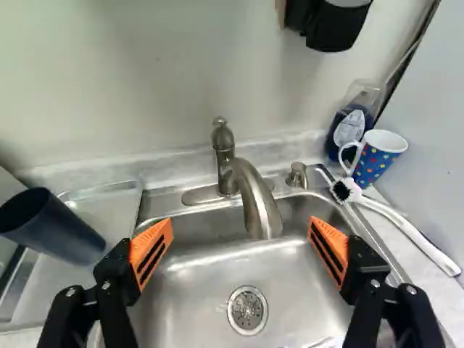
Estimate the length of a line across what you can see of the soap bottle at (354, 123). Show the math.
Actual span ~ 8.9 cm
Opposite edges: (336, 113), (368, 130)
Span in the image = sqrt((368 - 336)**2 + (130 - 113)**2) = 36 px
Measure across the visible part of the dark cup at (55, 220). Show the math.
Actual span ~ 8.7 cm
Opposite edges: (43, 251), (62, 202)
Span in the image = sqrt((62 - 43)**2 + (251 - 202)**2) = 53 px
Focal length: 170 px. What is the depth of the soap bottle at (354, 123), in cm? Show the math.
Depth = focal length * actual span / span in the image = 170 * 8.9 / 36 = 42.0 cm
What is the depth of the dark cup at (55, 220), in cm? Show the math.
Depth = focal length * actual span / span in the image = 170 * 8.7 / 53 = 27.9 cm
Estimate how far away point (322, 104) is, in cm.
46.7
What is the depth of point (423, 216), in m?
0.382
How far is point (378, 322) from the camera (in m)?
0.083
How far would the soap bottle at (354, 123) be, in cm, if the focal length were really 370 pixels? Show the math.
Depth = focal length * actual span / span in the image = 370 * 8.9 / 36 = 91.5 cm
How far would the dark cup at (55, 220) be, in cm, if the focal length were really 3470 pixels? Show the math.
Depth = focal length * actual span / span in the image = 3470 * 8.7 / 53 = 569.6 cm
